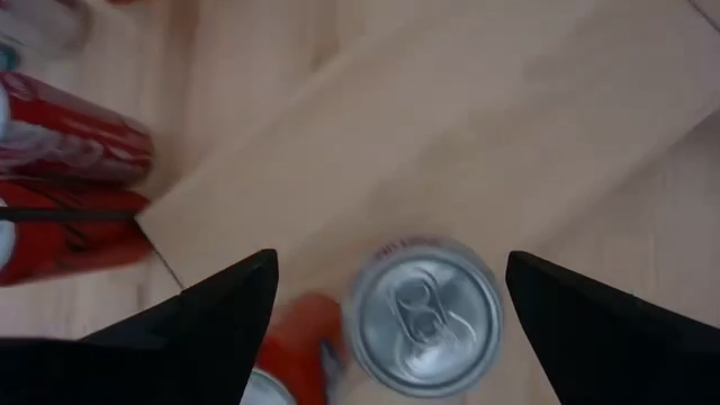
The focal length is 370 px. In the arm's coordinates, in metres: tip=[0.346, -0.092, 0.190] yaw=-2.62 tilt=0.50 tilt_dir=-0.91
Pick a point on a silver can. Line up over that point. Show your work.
Silver can: at (425, 330)
Where the gripper would land: (395, 267)
Error right in the picture ≈ 0.010 m
Error up in the picture ≈ -0.022 m
Picture right, in the arm's axes = (cos(yaw), sin(yaw)) = (cos(-2.62), sin(-2.62)) = (-0.867, -0.498)
Picture up, in the arm's axes = (-sin(yaw), cos(yaw)) = (0.498, -0.867)
Move = error right × picture right + error up × picture up = 0.010 × (-0.867, -0.498) + (-0.022) × (0.498, -0.867) = (-0.020, 0.014) m
Target = tip + move = (0.346, -0.092) + (-0.020, 0.014) = (0.326, -0.078) m
Distance to move = √((-0.020)² + 0.014²) = 0.024 m
Lined up already (within 0.02 m)? 0.024 ≥ 0.02, so no
